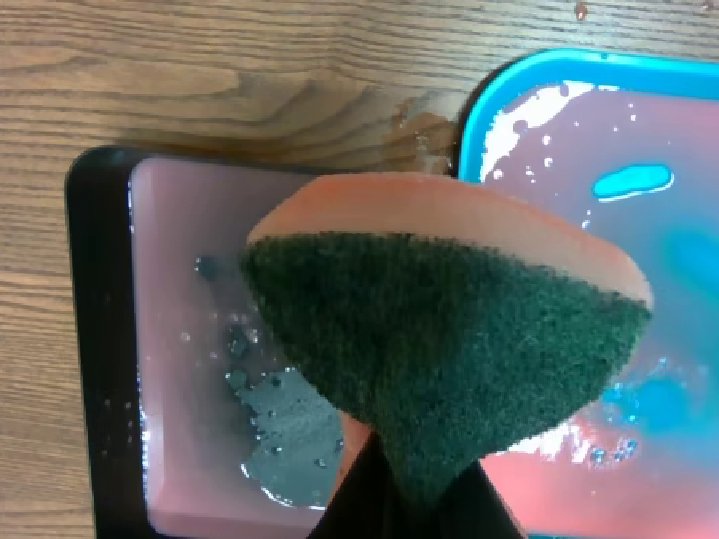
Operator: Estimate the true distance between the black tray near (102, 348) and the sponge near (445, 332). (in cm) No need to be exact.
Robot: 27
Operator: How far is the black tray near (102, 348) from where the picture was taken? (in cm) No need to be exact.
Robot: 29
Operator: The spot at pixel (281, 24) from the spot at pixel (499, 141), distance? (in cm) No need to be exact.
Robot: 12
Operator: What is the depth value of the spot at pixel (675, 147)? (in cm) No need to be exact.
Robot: 25
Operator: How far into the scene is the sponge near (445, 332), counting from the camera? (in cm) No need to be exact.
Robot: 7
